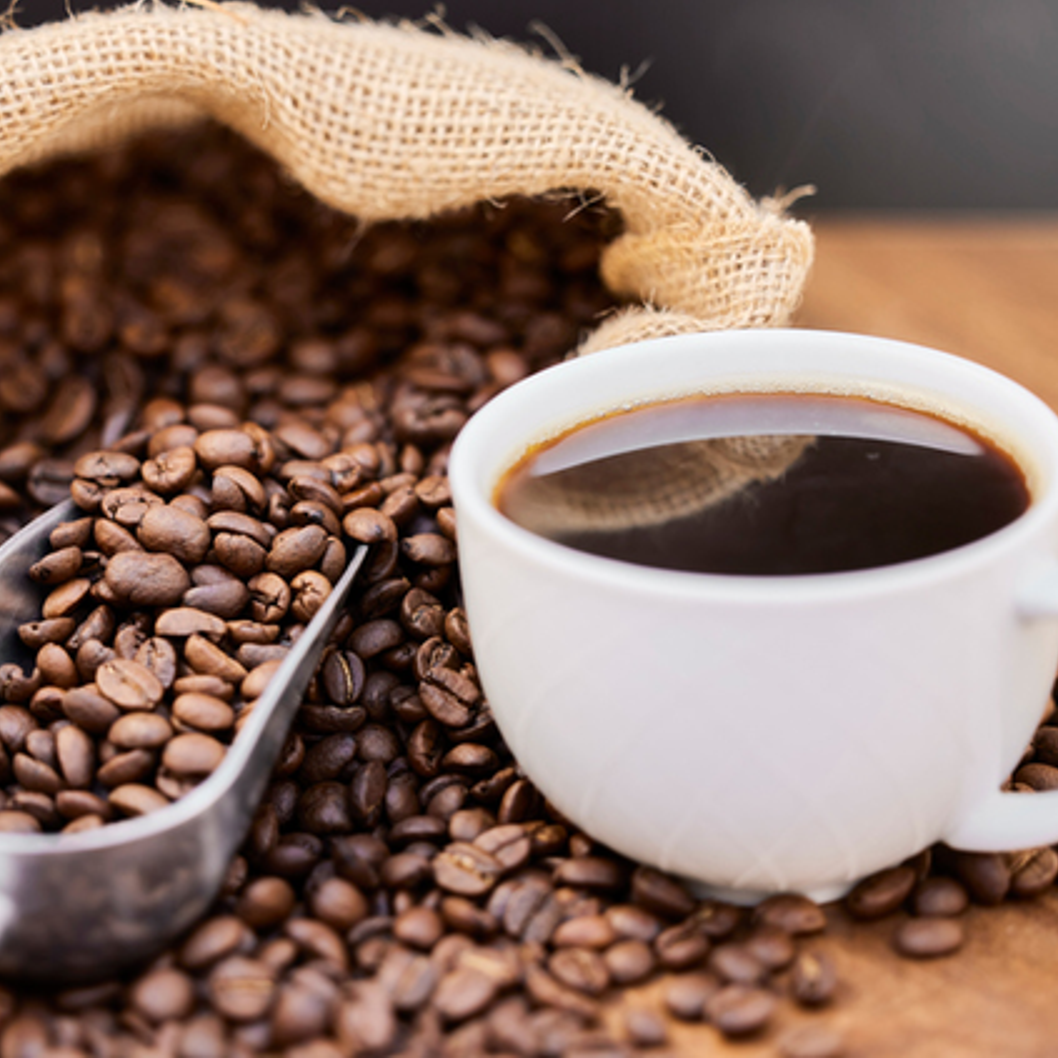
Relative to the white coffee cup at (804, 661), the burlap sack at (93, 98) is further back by 9.7 cm.
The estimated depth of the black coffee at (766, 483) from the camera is 30.6 cm.
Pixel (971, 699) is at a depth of 26.6 cm.
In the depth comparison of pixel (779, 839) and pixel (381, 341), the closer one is pixel (779, 839).
